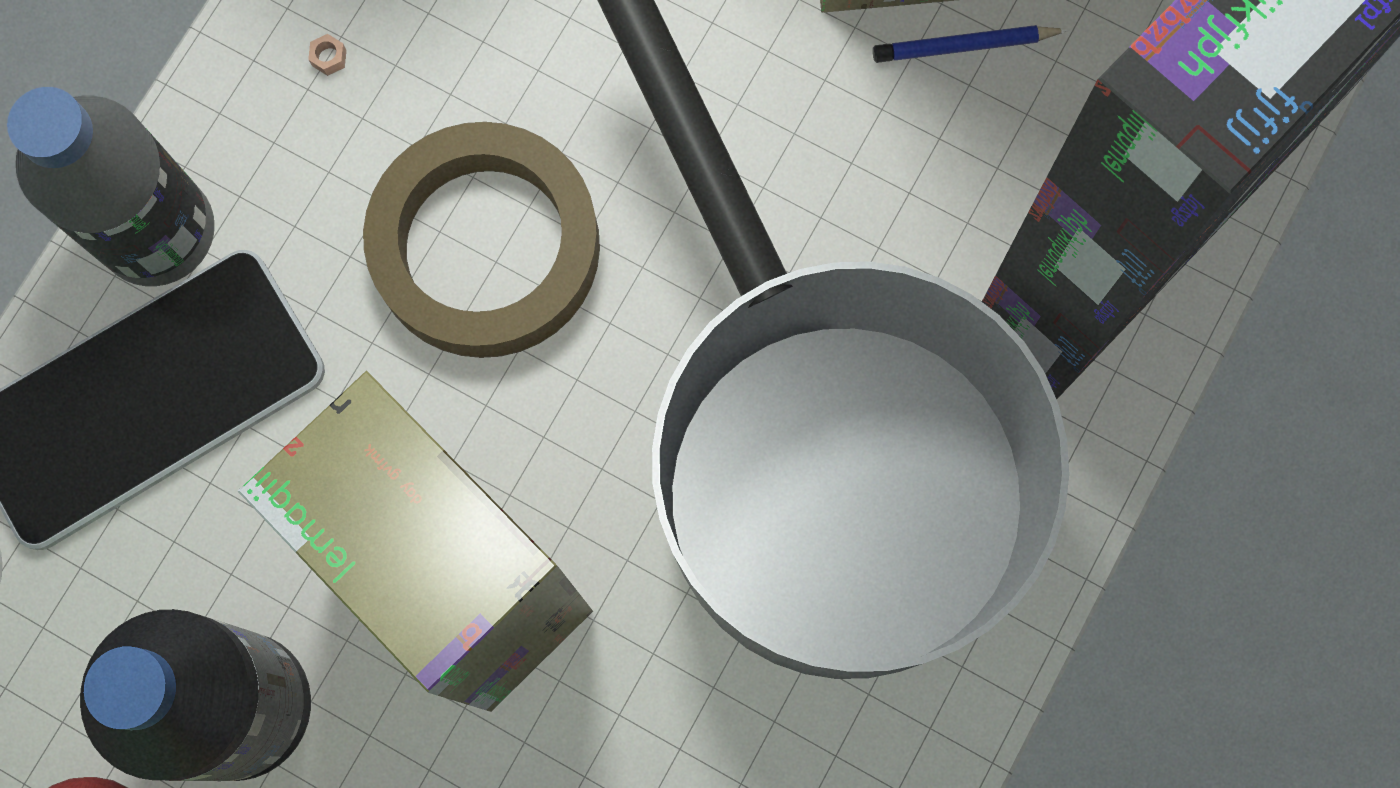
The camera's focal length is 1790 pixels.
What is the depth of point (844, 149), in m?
0.858
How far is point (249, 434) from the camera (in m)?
0.832
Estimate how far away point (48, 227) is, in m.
1.783
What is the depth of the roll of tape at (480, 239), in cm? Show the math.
Actual size ~ 11.1 cm
Endpoints: (452, 126), (509, 354)
Size in the image = sqrt((509 - 452)**2 + (354 - 126)**2) = 235 px
Distance from the camera = focal length * actual size / size in the image = 1790 * 11.1 / 235 = 84.5 cm
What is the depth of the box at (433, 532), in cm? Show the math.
Actual size ~ 6.4 cm
Endpoints: (352, 612), (480, 487)
Size in the image = sqrt((480 - 352)**2 + (612 - 487)**2) = 179 px
Distance from the camera = focal length * actual size / size in the image = 1790 * 6.4 / 179 = 64.0 cm
